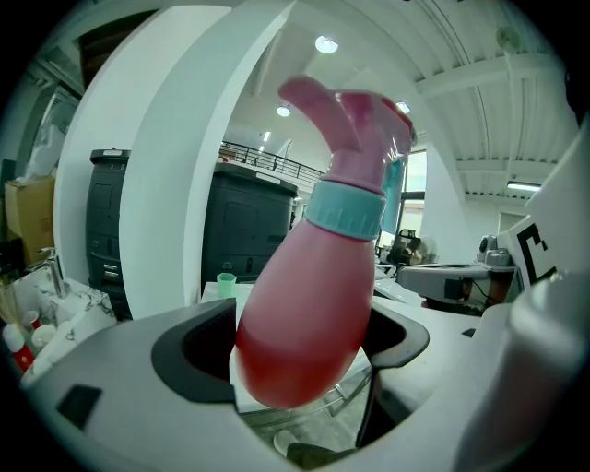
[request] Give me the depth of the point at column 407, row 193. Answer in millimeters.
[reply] ~4387 millimeters
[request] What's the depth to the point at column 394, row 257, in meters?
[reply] ~2.202 meters
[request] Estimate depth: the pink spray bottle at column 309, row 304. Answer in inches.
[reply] ~2.4 inches
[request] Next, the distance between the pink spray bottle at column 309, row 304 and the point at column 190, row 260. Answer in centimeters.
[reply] ~46.7 centimeters
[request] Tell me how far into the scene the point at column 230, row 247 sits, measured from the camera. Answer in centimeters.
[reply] ~65.0 centimeters
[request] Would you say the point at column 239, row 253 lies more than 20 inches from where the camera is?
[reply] yes
